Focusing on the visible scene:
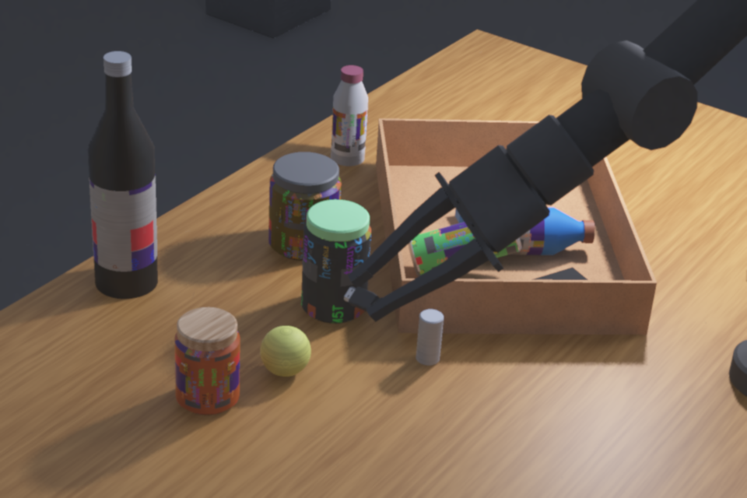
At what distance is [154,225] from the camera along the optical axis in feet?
5.767

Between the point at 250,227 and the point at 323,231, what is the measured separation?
0.853 feet

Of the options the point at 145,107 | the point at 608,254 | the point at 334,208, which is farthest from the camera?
the point at 145,107

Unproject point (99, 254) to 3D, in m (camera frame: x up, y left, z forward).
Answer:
(-0.007, 0.324, 1.757)

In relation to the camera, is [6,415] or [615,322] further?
[615,322]

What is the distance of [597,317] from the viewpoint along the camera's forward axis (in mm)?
1759

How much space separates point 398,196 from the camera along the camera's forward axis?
201.3 cm

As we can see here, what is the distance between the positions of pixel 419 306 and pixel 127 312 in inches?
13.62

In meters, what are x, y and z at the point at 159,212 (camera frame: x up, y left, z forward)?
(0.079, 0.464, 3.223)

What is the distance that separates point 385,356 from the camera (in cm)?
171.1

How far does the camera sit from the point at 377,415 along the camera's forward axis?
1621 mm

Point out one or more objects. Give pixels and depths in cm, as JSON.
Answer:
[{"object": "cylinder", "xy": [429, 337], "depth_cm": 167.8}, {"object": "bottle", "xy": [122, 191], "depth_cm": 169.9}]

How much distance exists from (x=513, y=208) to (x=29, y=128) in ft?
7.965

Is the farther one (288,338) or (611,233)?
(611,233)

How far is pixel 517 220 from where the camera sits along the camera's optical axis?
4.211ft

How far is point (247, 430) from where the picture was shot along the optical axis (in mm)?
1587

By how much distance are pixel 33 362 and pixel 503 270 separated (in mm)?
594

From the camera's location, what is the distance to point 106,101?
167.0cm
